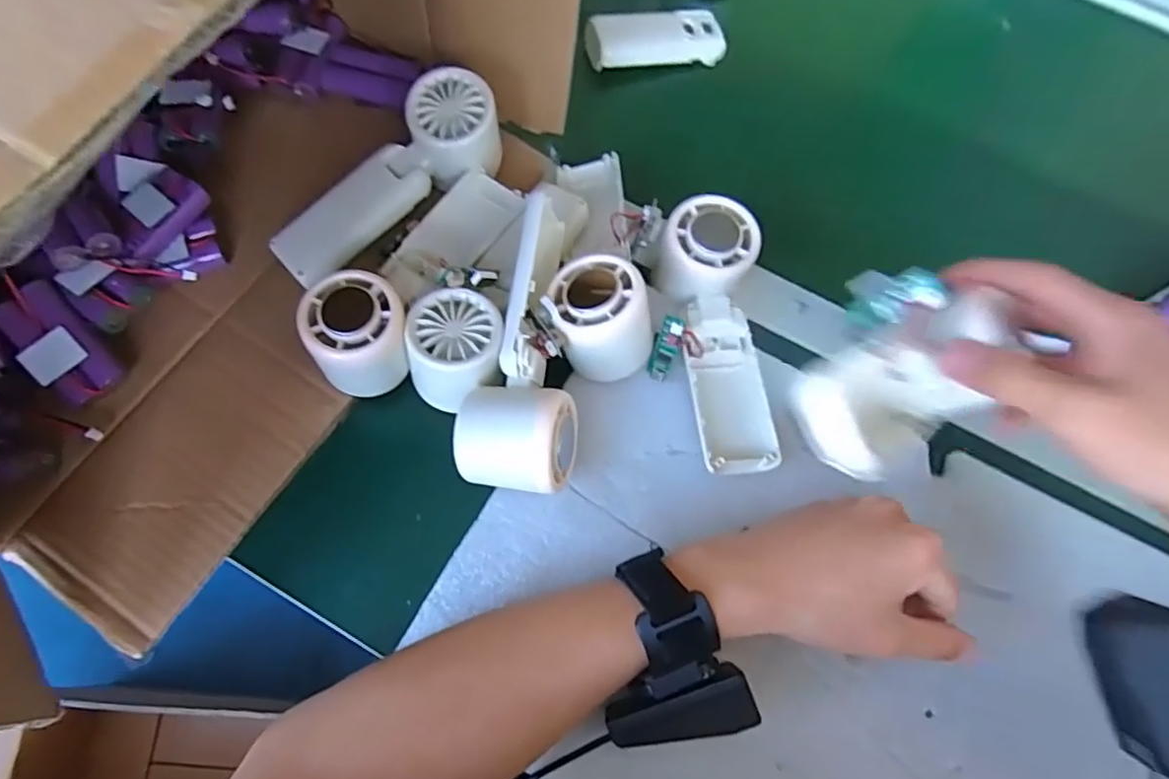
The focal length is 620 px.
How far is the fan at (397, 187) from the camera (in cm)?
40.3
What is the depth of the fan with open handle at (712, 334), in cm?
36.8
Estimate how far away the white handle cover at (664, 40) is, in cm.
47.7
